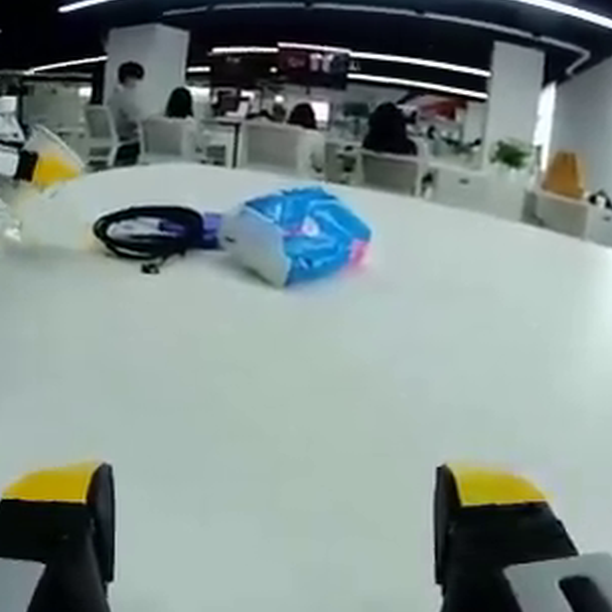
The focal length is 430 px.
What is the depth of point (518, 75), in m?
4.228
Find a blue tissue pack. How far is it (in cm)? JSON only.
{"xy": [300, 234], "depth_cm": 42.2}
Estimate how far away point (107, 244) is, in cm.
44.3
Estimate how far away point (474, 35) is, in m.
4.407
